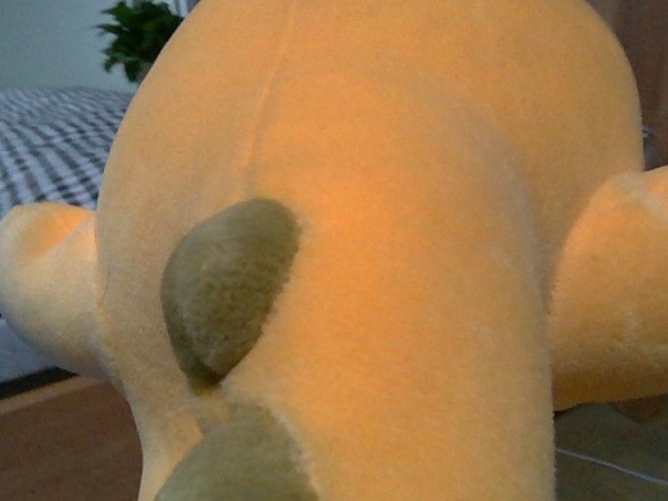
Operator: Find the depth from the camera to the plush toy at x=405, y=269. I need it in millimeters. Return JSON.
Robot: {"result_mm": 68}
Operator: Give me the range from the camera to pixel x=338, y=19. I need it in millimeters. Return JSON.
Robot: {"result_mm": 101}
